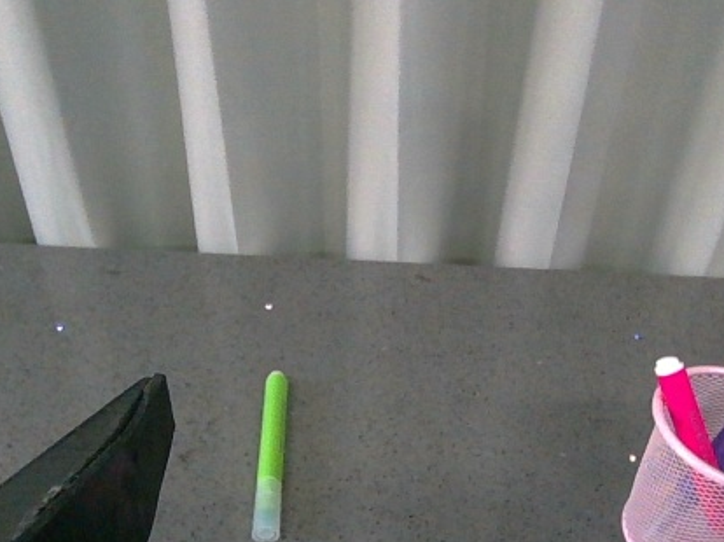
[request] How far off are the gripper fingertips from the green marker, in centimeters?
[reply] 37.4cm
